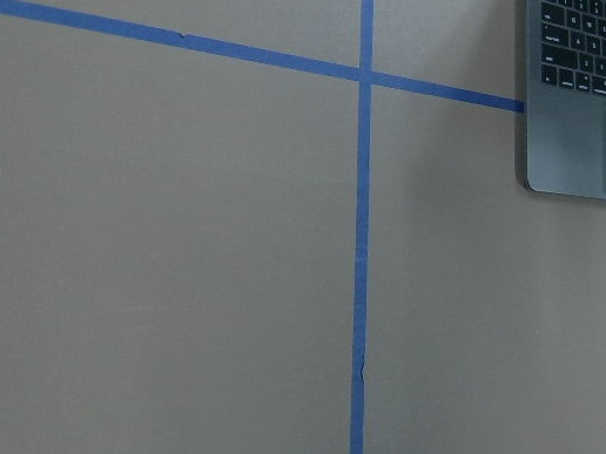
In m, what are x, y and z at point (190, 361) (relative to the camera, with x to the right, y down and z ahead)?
(-0.071, 0.085, 0.345)

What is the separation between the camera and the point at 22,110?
0.33 metres

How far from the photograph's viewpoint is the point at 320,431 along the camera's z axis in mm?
371

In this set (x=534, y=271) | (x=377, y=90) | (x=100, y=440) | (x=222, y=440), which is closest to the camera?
(x=100, y=440)

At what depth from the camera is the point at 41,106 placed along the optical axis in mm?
328

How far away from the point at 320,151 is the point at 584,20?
0.29 m

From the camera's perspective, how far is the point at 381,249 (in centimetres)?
39.9

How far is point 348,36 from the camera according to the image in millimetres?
403

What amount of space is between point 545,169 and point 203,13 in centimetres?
29.9

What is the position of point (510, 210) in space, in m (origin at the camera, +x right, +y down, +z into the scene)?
(0.171, -0.014, 0.443)

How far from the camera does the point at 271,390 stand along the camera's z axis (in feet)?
1.19

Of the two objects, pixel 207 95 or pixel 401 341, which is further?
pixel 401 341

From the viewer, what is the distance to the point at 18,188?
1.052 feet

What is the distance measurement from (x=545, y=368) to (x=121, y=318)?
335 mm

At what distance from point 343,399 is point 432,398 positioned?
0.242ft

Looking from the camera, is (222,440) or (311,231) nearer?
(222,440)

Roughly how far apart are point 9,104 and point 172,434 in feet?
0.72

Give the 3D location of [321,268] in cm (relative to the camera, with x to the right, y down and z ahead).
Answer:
(1.3, 2.9, 38.1)

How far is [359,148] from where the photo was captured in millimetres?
399

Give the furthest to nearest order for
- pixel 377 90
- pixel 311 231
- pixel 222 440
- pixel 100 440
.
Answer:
1. pixel 377 90
2. pixel 311 231
3. pixel 222 440
4. pixel 100 440

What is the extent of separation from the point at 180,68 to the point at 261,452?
0.26 meters

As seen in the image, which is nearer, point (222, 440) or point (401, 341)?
point (222, 440)

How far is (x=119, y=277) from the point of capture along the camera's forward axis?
335 millimetres
